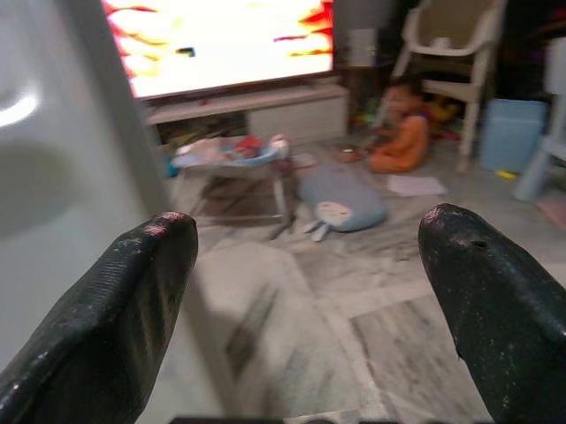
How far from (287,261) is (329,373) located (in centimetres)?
43.2

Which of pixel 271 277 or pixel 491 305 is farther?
pixel 271 277

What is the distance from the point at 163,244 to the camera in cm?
7.8

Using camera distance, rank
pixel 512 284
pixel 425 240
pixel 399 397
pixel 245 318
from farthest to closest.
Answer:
pixel 245 318 → pixel 399 397 → pixel 425 240 → pixel 512 284

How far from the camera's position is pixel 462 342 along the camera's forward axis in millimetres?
79

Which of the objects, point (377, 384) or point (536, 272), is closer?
point (536, 272)

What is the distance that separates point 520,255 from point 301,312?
106.2 centimetres

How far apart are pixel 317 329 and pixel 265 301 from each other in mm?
191

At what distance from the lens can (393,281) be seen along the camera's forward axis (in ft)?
3.835

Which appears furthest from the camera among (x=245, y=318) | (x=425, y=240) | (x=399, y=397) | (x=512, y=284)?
(x=245, y=318)

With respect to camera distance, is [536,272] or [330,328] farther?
[330,328]

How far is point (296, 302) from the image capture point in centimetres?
112.0

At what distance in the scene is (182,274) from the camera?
0.298 feet

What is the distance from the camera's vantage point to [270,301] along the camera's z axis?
1130 mm

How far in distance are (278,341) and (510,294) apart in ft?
3.315

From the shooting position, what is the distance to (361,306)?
3.592ft

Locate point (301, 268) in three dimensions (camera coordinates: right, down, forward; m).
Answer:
(0.056, 0.196, 1.241)

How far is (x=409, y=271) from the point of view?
1.199 m

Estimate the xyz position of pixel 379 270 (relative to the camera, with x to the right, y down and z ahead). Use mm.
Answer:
(319, 198, 1210)

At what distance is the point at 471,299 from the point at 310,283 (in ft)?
3.707

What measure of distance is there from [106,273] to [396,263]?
1251mm

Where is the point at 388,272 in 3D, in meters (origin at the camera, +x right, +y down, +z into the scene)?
(0.345, 0.202, 1.200)

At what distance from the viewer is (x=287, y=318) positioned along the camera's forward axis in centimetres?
107.4
